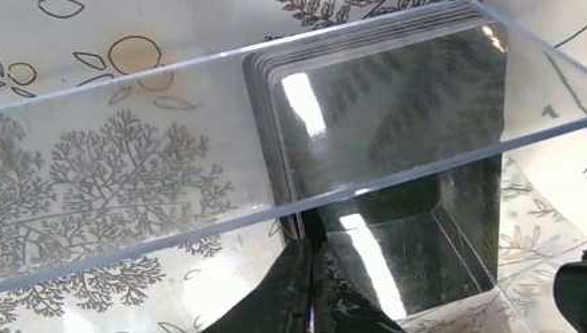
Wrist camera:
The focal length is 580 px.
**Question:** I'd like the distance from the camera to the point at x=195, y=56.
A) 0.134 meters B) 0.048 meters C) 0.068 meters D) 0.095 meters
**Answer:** A

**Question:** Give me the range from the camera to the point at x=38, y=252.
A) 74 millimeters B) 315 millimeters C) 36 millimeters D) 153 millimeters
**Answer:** D

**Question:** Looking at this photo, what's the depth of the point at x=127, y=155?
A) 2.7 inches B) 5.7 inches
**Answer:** B

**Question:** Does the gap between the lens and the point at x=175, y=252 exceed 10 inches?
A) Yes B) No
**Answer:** B

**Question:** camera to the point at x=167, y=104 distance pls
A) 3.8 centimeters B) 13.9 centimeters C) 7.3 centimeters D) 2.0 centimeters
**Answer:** B

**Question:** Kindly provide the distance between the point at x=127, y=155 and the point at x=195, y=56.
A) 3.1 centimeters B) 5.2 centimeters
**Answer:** A

